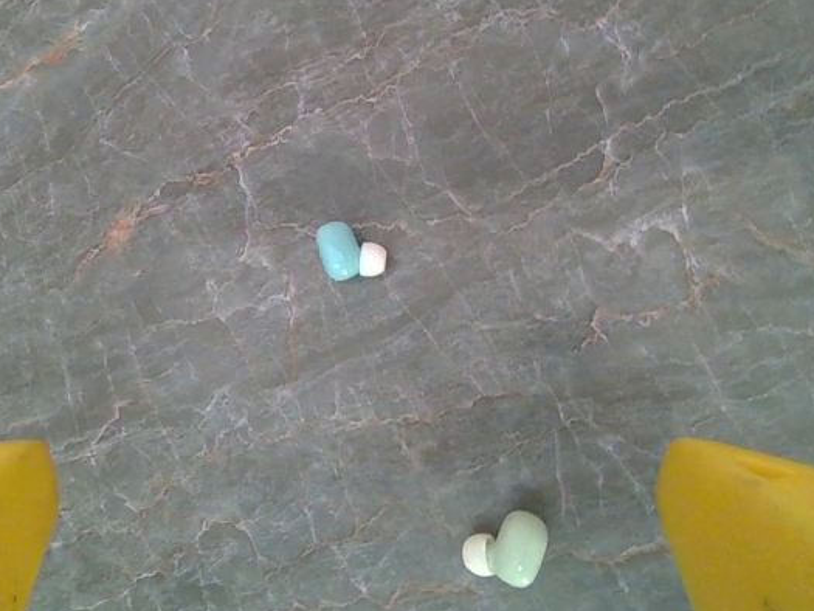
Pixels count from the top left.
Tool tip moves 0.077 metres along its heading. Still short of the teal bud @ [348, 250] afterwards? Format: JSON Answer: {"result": true}
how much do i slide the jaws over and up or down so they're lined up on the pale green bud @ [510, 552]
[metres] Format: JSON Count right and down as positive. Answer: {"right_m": 0.047, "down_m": 0.093}
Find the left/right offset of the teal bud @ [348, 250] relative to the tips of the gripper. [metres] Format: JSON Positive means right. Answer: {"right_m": -0.002}
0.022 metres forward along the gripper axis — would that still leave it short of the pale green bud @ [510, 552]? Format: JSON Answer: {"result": true}
